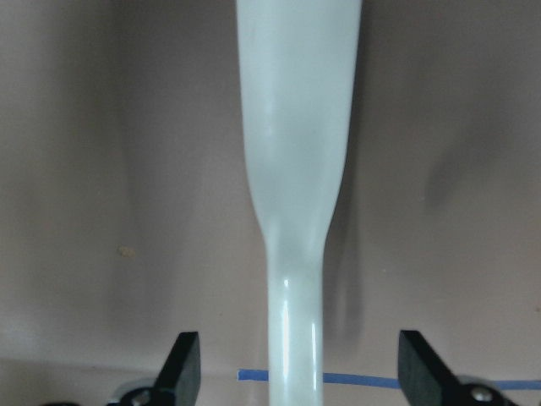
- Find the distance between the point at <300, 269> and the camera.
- 18.3 cm.
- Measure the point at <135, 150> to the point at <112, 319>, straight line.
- 11.8 cm.
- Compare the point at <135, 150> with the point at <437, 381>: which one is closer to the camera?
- The point at <437, 381>.
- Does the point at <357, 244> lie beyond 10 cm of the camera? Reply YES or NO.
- YES.
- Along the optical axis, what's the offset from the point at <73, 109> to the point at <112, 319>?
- 5.3 cm.
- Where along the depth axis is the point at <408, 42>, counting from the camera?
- 20.0 cm.
